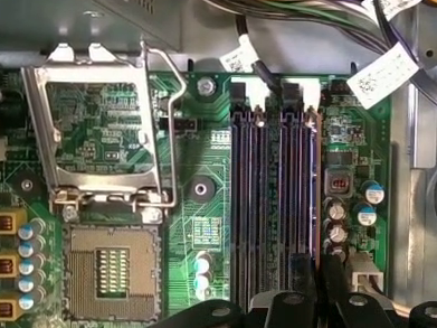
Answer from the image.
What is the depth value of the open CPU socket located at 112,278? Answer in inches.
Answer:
7.5 inches
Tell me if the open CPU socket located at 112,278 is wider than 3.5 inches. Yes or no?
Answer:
No
